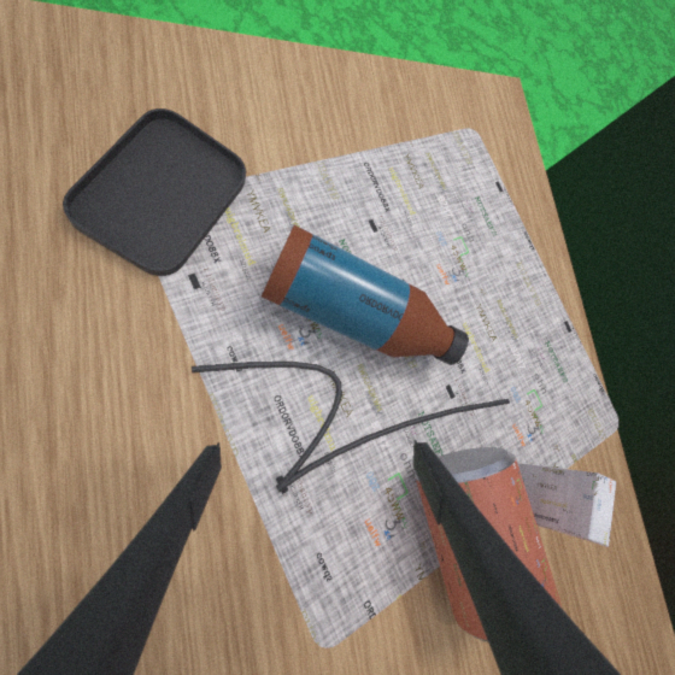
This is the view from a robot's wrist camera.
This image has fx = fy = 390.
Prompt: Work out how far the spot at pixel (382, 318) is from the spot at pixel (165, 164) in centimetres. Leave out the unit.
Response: 20.6

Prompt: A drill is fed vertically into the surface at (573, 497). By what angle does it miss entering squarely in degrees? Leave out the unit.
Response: 90

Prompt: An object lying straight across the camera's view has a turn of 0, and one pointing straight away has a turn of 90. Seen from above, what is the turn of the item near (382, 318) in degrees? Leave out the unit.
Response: 20

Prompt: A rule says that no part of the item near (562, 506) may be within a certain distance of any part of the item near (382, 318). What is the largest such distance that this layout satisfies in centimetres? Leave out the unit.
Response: 10.8

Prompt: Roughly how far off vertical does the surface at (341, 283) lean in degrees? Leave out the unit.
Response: 76

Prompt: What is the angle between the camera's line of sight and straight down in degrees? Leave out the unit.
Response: 22

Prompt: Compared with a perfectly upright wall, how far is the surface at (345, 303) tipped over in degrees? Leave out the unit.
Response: 54

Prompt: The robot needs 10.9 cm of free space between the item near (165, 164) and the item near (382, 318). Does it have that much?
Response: No

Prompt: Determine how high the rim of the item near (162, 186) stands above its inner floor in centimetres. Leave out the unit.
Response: 0.9

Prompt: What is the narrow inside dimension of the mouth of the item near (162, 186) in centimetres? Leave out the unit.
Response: 8.3

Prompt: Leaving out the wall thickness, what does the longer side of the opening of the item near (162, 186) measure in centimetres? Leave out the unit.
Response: 11.5

